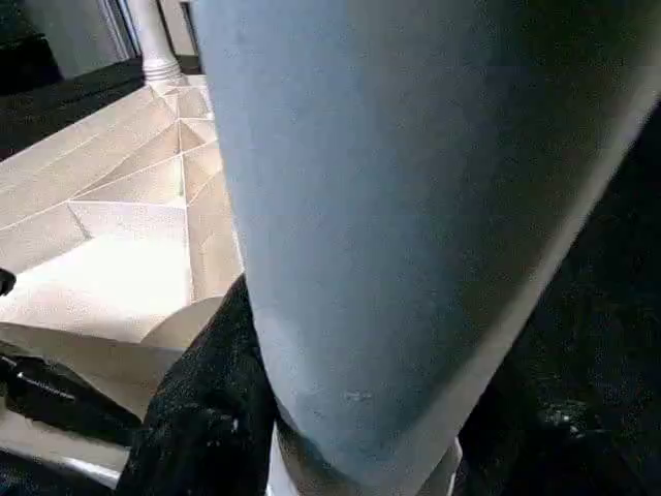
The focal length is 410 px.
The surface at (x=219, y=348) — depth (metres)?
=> 0.074 m.
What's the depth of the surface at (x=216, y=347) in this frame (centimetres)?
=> 7.5 cm.
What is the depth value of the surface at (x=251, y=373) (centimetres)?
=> 7.3 cm.
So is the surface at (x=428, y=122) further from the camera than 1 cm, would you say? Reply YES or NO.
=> YES.
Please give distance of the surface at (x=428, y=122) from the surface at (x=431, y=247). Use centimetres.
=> 1.4 cm.
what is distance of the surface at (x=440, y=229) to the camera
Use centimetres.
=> 4.3 cm.
